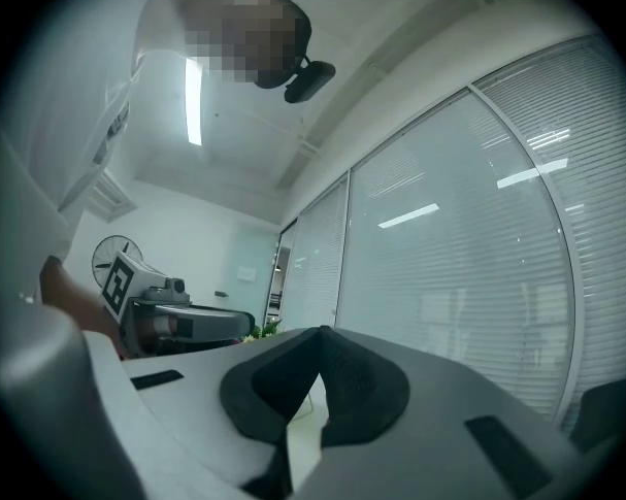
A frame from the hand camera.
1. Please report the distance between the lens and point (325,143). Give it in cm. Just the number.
201
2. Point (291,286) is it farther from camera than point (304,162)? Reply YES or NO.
NO
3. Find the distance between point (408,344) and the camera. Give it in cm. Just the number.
51
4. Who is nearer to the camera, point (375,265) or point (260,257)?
point (375,265)
